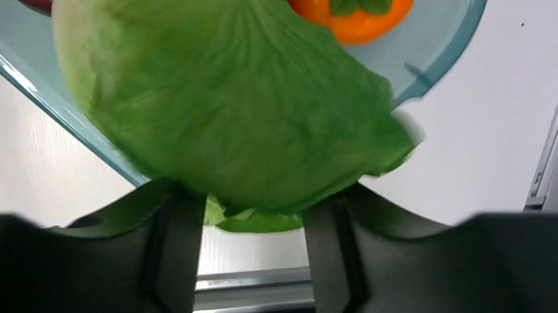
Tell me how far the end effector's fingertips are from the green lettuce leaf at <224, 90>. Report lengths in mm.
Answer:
Roughly 49 millimeters
